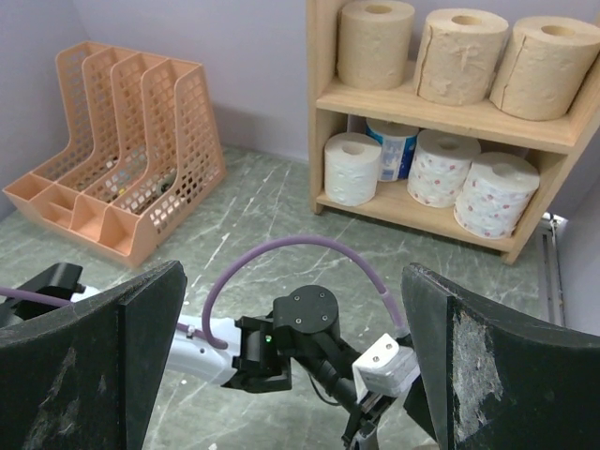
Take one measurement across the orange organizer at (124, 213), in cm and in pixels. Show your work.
Physical size ≈ 40.6 cm
Edge pixels: (89, 246), (164, 57)
Size in the image = √((164 − 89)² + (246 − 57)²) = 203 px
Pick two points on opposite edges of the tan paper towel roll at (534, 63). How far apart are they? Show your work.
Physical size ≈ 10.6 cm
Edge pixels: (505, 53), (581, 80)
Size in the image = √((581 − 505)² + (80 − 53)²) = 81 px
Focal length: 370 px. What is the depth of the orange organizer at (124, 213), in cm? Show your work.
Depth = focal length × physical size / size in the image = 370 × 40.6 / 203 = 74.0 cm
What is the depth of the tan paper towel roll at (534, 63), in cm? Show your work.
Depth = focal length × physical size / size in the image = 370 × 10.6 / 81 = 48.4 cm
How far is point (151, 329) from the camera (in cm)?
11.3
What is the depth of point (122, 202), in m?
0.750
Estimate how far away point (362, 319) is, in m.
0.631
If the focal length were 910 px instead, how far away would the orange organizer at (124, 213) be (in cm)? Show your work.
Depth = focal length × physical size / size in the image = 910 × 40.6 / 203 = 182.0 cm
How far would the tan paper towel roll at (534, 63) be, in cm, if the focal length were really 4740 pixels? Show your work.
Depth = focal length × physical size / size in the image = 4740 × 10.6 / 81 = 620.3 cm
